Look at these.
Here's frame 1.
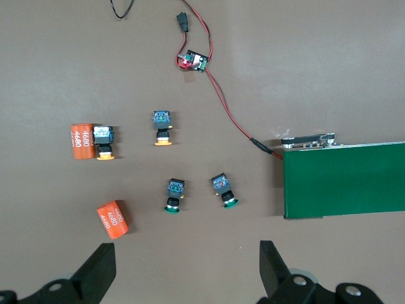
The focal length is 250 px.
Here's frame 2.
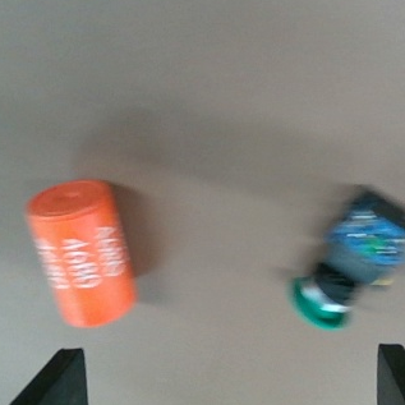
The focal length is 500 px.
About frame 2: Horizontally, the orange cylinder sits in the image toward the left.
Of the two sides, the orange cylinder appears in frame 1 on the left.
